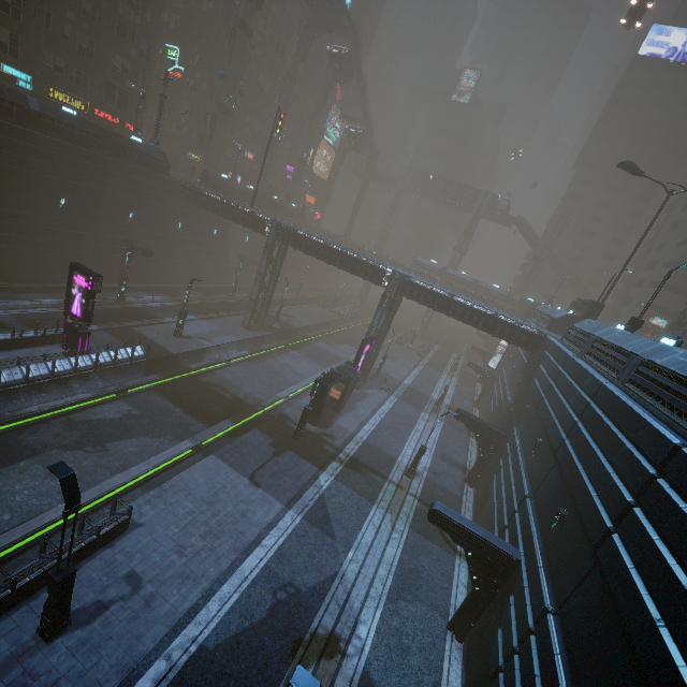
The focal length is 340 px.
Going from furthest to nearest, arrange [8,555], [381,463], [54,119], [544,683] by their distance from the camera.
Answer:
[54,119]
[381,463]
[8,555]
[544,683]

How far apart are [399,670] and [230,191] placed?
160 feet

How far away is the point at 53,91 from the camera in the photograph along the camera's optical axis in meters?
33.8

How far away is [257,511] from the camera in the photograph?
16656 mm

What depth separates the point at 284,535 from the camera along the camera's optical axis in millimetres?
16031

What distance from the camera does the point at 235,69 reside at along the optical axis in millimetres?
42125

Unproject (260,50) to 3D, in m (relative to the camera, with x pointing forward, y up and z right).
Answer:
(53.03, 45.16, -12.84)

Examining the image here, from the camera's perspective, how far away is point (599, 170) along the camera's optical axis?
71.2 meters

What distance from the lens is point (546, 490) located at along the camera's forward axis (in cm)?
1434

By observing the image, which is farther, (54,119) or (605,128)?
(605,128)

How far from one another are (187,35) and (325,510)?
59.2 m

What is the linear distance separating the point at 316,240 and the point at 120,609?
28.4 metres

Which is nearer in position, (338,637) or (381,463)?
(338,637)

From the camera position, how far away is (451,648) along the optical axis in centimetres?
1402

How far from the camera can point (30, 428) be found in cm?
1756

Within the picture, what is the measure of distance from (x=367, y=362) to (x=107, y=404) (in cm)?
2063

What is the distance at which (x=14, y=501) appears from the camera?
14109 millimetres

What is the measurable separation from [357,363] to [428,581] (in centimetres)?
1607

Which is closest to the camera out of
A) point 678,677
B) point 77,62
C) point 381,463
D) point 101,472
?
point 678,677

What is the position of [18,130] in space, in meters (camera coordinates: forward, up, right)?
(24.66, 15.29, -23.31)

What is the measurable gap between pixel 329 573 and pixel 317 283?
68.6m

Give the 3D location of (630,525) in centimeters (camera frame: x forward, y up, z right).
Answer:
(849, -450, 710)

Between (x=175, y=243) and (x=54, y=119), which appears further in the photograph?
(x=175, y=243)
